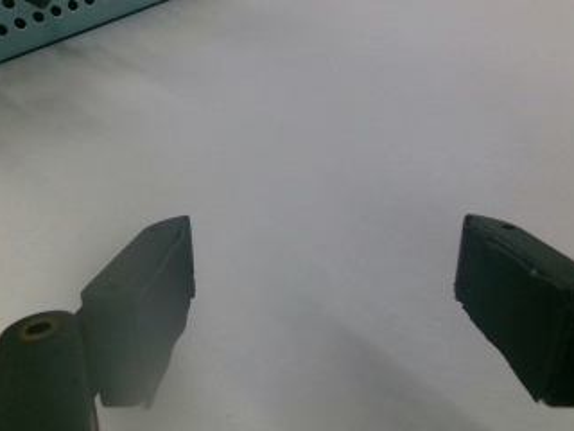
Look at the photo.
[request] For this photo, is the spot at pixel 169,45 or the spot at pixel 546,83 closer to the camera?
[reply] the spot at pixel 546,83
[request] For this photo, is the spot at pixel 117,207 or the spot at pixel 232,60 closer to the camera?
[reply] the spot at pixel 117,207
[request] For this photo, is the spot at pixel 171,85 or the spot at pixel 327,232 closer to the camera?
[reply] the spot at pixel 327,232
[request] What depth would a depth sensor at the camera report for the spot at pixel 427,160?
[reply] 20.5 cm
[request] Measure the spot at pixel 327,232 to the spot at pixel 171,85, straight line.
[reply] 17.4 cm
